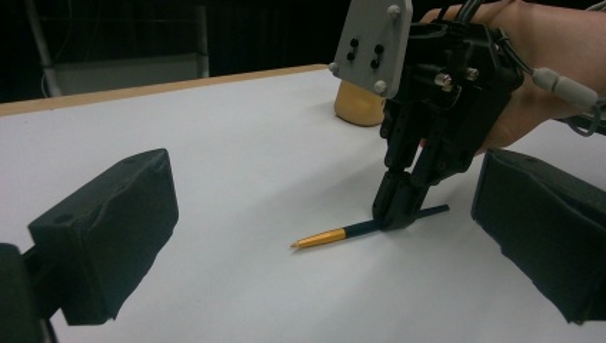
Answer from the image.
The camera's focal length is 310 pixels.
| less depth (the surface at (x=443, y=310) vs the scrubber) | not in this picture |
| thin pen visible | 1 |
